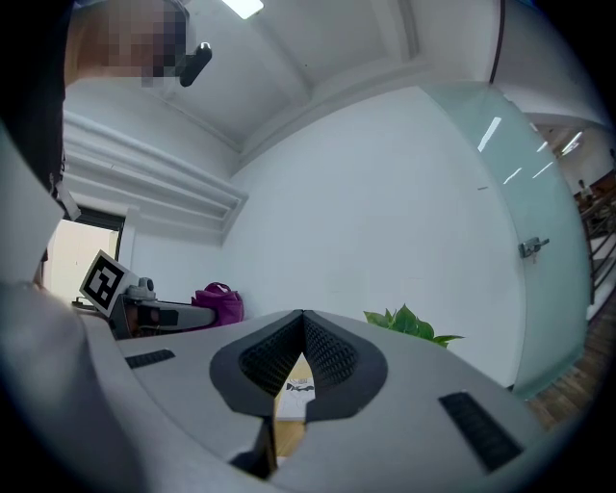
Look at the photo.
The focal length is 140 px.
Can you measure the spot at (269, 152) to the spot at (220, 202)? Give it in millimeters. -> Somewhere around 793 millimeters.
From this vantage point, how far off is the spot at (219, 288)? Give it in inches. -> I'd say 7.5 inches.
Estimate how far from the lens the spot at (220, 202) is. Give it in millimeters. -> About 1500 millimeters from the camera.
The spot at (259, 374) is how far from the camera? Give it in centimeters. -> Close to 6.1 centimeters.
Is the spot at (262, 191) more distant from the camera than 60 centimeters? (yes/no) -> yes
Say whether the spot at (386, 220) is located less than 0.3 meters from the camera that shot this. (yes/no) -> no
